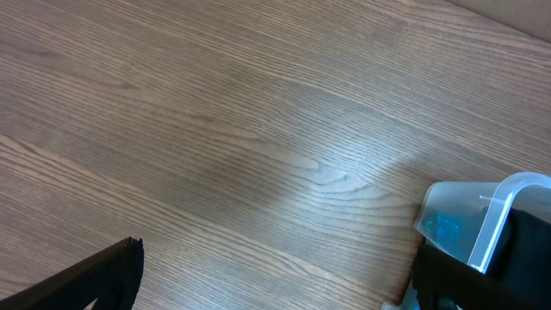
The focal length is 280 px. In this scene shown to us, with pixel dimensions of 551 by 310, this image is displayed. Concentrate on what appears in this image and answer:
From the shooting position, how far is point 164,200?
0.357 meters

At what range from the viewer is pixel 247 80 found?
0.355 metres

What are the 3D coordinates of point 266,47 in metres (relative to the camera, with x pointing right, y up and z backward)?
(-0.014, 0.138, -0.354)

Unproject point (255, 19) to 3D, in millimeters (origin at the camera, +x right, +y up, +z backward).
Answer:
(-28, 174, -354)

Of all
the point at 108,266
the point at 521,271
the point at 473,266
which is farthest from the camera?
the point at 521,271

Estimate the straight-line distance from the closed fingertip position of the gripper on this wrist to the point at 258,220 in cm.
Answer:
26.7

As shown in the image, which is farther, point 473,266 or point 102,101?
point 102,101

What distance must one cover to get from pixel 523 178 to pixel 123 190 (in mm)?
418

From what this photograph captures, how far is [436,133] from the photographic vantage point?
1.164ft

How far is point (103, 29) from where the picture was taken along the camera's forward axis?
1.165 feet

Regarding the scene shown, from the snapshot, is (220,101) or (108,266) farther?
(220,101)

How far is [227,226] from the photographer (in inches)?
14.05

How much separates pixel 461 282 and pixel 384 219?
0.303 m

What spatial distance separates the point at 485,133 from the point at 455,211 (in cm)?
12.6

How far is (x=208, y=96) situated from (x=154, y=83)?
0.072 metres

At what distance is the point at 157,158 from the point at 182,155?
0.032 meters

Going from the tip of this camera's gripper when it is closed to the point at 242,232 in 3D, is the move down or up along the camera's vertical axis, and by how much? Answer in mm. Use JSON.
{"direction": "down", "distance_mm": 64}

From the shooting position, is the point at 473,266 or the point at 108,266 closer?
the point at 108,266

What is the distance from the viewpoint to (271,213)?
0.356 meters

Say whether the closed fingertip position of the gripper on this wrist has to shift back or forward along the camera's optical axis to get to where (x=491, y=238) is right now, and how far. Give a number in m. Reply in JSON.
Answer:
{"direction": "forward", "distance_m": 0.128}

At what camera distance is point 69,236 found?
35.7 cm

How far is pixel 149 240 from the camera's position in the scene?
1.172 feet

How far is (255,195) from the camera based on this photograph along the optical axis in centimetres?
35.6

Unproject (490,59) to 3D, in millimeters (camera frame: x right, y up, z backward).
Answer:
(272, 123, -354)

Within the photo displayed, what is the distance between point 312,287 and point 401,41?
1.094 ft

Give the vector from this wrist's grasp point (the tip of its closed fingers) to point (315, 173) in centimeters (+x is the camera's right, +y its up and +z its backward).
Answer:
(4.9, 1.2, -26.1)

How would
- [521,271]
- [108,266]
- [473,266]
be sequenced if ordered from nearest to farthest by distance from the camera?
1. [108,266]
2. [473,266]
3. [521,271]
